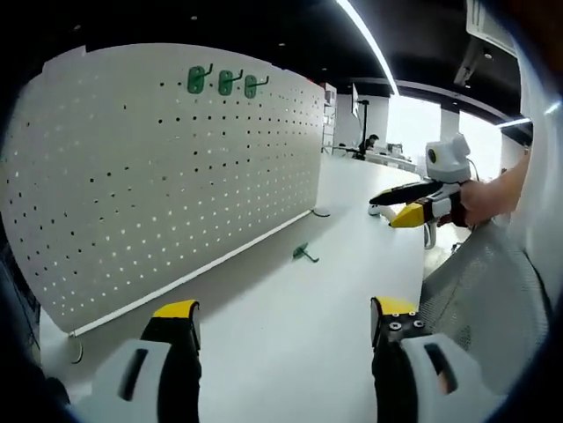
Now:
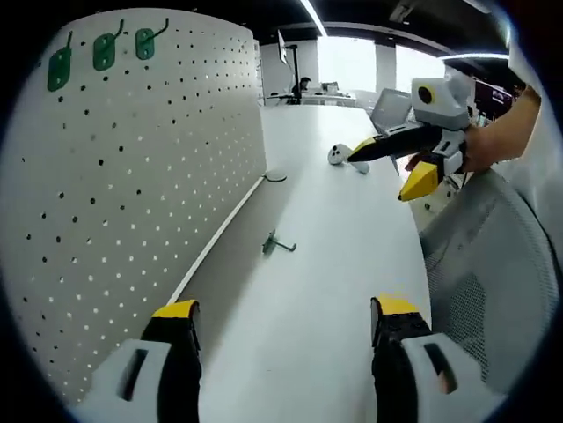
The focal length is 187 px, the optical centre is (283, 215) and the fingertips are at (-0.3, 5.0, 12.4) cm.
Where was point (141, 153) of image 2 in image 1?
[212, 161]
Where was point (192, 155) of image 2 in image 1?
[255, 175]
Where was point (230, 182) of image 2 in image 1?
[277, 206]
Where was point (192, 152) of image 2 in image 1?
[255, 173]
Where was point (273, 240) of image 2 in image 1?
[304, 251]
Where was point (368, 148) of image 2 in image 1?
[388, 195]
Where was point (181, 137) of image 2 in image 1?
[251, 159]
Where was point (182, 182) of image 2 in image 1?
[242, 191]
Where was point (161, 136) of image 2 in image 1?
[233, 153]
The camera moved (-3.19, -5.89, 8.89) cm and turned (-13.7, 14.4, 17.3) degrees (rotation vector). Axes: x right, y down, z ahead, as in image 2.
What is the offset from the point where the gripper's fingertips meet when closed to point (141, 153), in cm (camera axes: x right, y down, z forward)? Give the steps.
Same point in image 1: (212, 161)
Lens distortion: too large to triangulate
Depth ≈ 14.4 cm
Right of the camera ≈ -14.9 cm
Down from the camera ≈ -6.4 cm
Offset = (right, down, depth) − fingertips = (-14.9, -6.4, 14.4) − (-0.3, 5.0, 12.4) = (-14.6, -11.4, 2.0) cm
Between the fingers? no
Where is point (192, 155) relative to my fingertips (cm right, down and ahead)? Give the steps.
Same point in image 1: (255, 175)
Lens distortion: too large to triangulate
Depth ≈ 22.1 cm
Right of the camera ≈ -12.4 cm
Down from the camera ≈ -8.1 cm
Offset = (right, down, depth) − fingertips = (-12.4, -8.1, 22.1) − (-0.3, 5.0, 12.4) = (-12.1, -13.1, 9.7) cm
Between the fingers? no
